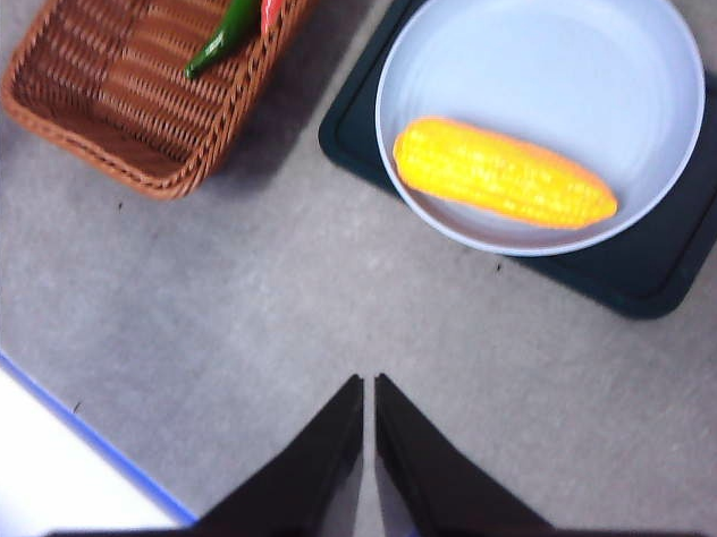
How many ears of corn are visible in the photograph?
There is one ear of corn visible.

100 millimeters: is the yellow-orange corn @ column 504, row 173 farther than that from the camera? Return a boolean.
true

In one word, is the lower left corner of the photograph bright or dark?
Bright

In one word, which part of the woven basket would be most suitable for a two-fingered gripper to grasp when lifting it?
Rim

